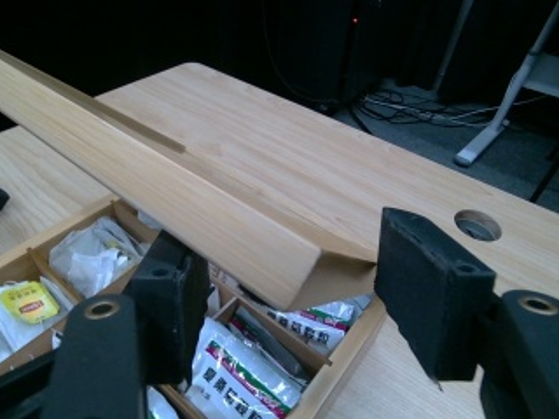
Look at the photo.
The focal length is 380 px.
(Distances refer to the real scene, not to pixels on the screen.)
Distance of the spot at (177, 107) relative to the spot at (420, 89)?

Roughly 2.00 metres.

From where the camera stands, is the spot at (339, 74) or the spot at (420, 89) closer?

The spot at (339, 74), it seems.

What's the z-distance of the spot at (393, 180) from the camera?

Estimated at 0.48 metres.

